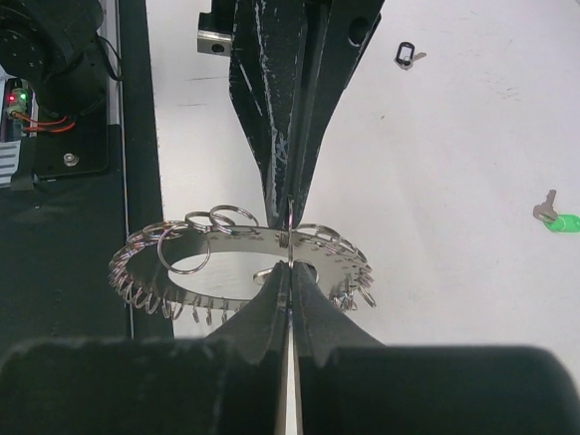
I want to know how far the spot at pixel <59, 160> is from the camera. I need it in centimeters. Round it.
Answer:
40 cm.
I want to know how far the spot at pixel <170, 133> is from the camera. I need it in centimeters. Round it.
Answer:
44 cm.
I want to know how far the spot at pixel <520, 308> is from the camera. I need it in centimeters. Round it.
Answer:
39 cm.
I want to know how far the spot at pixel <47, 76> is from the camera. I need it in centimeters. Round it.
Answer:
35 cm.
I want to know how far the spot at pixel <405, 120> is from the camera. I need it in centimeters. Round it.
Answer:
48 cm.
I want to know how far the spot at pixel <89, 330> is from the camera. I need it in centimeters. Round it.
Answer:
33 cm.
